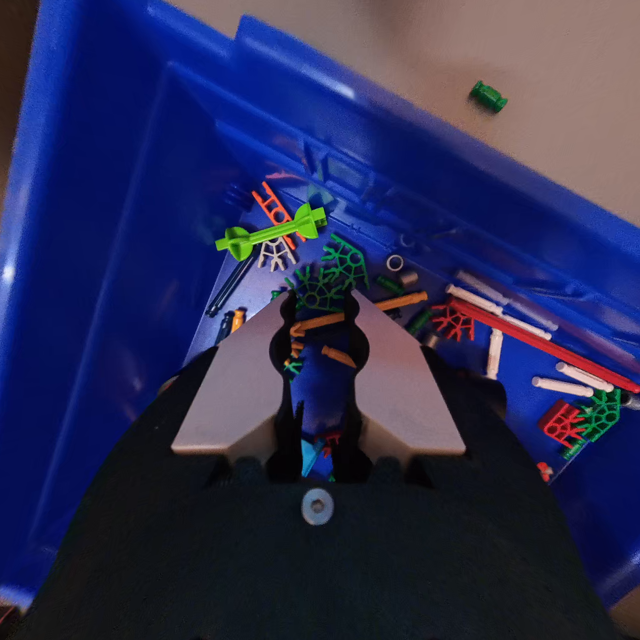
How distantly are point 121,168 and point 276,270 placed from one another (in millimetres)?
90

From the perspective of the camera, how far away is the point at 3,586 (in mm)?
108

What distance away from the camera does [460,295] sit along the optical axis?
0.150 metres

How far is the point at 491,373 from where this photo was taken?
0.534 ft

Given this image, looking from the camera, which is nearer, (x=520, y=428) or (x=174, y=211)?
(x=174, y=211)

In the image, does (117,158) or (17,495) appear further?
(17,495)

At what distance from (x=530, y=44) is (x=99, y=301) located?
223 mm

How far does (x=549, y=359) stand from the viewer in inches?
6.46

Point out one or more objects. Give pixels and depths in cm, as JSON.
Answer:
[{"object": "lime rod", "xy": [273, 232], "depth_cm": 14.4}, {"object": "long red rod", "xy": [540, 341], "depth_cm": 15.3}, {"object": "orange rod", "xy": [320, 320], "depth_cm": 16.1}, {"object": "green fan connector", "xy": [317, 294], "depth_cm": 16.1}]

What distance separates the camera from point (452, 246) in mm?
100

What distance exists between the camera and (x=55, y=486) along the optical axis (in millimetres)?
116

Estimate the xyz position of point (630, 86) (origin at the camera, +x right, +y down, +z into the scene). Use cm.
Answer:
(15.2, -11.5, 13.2)

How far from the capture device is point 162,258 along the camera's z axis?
0.112 m

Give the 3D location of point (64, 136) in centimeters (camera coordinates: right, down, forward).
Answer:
(-5.9, -4.2, 6.2)

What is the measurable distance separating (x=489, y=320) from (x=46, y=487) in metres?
0.223

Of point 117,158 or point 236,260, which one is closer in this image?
point 117,158

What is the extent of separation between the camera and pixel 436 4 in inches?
5.05

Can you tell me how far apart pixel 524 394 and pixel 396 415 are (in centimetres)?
15.1
